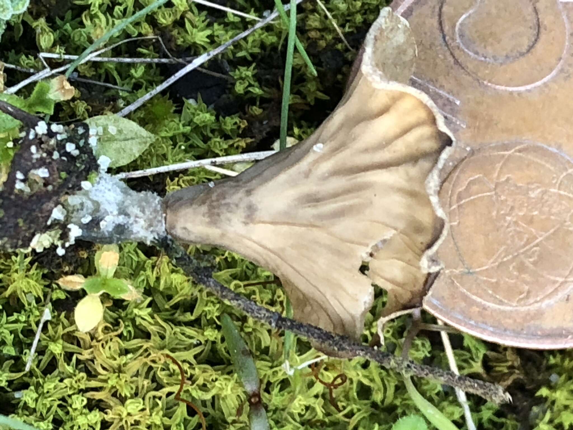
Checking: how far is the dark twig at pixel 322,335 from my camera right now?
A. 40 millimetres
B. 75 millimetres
A
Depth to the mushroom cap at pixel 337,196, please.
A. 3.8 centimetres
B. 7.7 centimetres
A
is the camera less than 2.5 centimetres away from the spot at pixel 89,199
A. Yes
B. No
B
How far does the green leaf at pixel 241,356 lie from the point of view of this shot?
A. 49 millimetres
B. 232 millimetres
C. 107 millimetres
A
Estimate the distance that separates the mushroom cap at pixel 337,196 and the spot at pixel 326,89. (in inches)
0.6 inches
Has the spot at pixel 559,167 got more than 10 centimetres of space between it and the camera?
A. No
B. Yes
A
